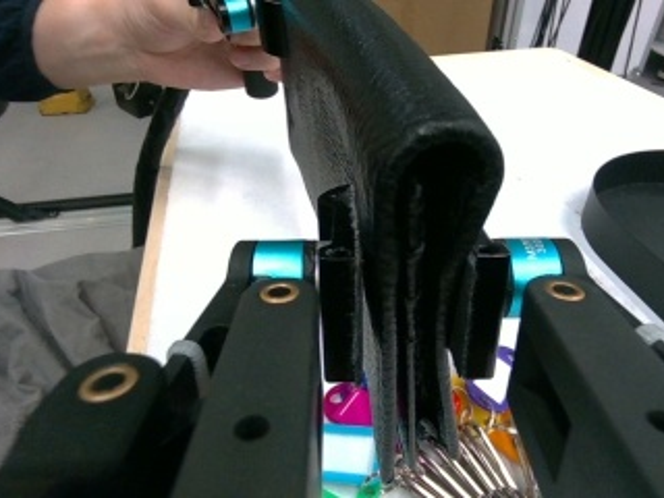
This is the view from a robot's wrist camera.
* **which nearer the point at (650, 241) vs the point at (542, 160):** The point at (650, 241).
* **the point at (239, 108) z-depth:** 49.6 cm.
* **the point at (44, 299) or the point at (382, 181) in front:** The point at (382, 181).
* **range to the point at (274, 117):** 47.6 cm.
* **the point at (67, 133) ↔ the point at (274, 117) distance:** 176.9 cm.
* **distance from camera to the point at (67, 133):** 189.1 cm.
